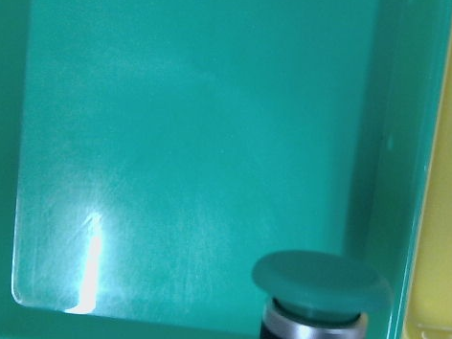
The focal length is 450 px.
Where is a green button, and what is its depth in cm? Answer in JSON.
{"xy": [320, 286], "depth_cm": 13.2}
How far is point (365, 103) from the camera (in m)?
0.262
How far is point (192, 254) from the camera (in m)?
0.270
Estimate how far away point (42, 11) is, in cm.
25.1
